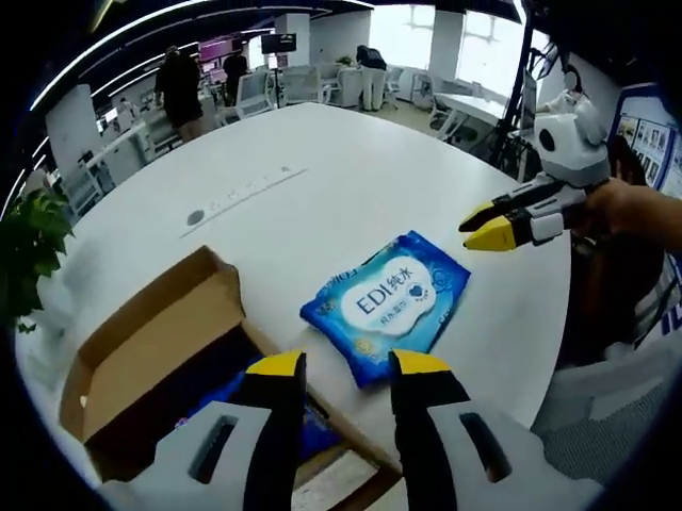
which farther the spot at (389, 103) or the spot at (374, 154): The spot at (389, 103)
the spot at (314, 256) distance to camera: 300 mm
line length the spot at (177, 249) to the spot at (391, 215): 367 mm
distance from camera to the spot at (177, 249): 299 mm
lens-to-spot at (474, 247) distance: 178 mm
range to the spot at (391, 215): 358 mm
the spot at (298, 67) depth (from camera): 2125 mm
